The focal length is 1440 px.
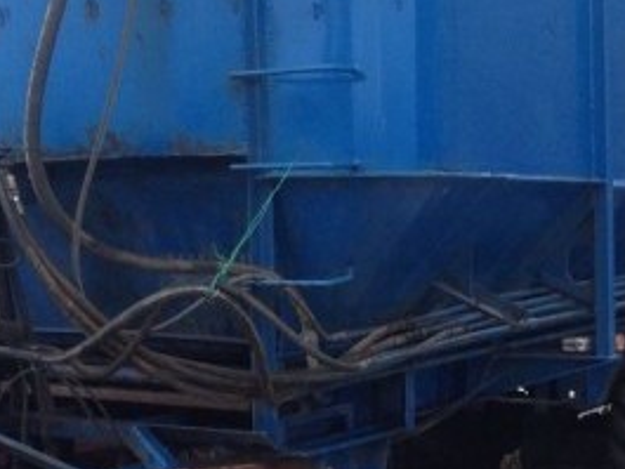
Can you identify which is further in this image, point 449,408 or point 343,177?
point 449,408

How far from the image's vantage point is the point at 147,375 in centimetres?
422

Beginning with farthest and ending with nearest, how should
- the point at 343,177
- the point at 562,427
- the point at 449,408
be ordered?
the point at 562,427
the point at 449,408
the point at 343,177

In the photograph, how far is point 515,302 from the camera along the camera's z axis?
487cm

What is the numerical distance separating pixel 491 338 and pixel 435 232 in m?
0.67

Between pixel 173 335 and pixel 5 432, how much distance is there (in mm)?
655

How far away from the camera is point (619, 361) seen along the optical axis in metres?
5.46

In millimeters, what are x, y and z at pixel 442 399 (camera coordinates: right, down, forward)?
(461, 587, 5108)

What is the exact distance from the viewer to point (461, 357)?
15.5 feet

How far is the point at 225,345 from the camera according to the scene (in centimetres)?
445

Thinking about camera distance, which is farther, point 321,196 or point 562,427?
point 562,427

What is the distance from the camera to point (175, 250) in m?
4.37

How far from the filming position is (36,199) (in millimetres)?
4256

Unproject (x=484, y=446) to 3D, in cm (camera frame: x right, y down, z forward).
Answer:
(88, 109, 736)

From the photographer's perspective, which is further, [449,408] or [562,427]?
[562,427]

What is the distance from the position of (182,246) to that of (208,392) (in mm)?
479

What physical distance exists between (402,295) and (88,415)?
1.05 metres

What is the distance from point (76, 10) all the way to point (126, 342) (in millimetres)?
1004

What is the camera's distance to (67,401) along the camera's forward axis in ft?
15.4

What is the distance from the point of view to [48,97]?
14.2 feet

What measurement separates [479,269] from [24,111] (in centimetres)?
153

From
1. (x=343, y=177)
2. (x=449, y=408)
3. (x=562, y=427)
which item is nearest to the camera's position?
(x=343, y=177)

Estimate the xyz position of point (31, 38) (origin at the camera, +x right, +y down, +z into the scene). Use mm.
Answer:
(-841, -586, 4347)
